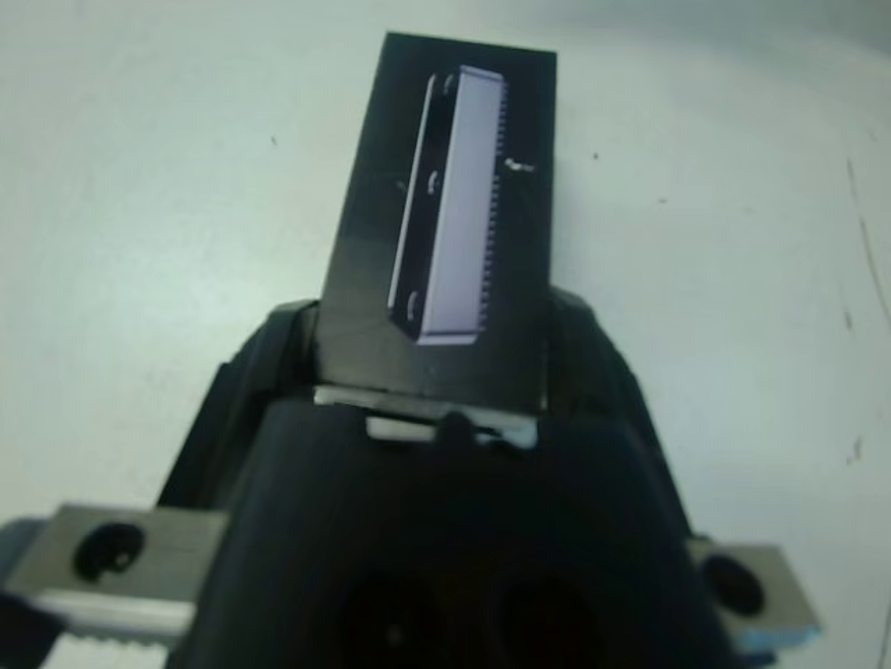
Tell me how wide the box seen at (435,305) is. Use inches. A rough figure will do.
I'd estimate 2in.
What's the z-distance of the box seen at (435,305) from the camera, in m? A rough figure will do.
It's about 0.10m away.
